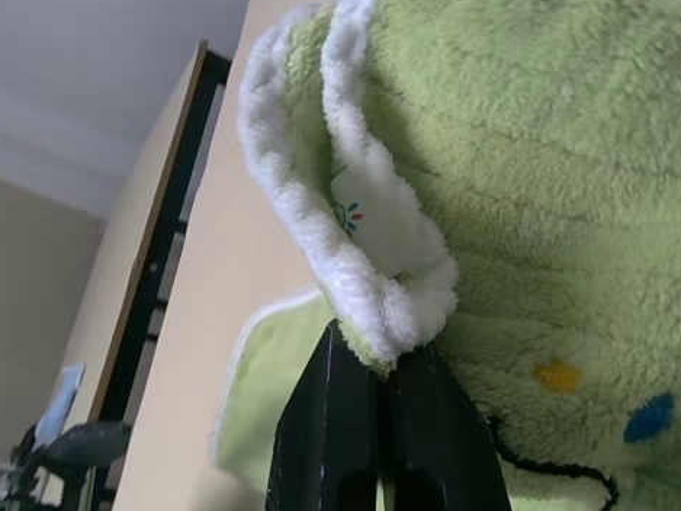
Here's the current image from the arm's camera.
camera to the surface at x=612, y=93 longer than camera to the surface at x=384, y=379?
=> Yep
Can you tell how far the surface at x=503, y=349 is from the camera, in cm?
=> Approximately 12.2 centimetres
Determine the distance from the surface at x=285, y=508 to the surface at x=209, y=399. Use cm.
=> Approximately 42.5 centimetres
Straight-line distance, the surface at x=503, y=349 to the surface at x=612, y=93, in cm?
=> Approximately 6.1 centimetres
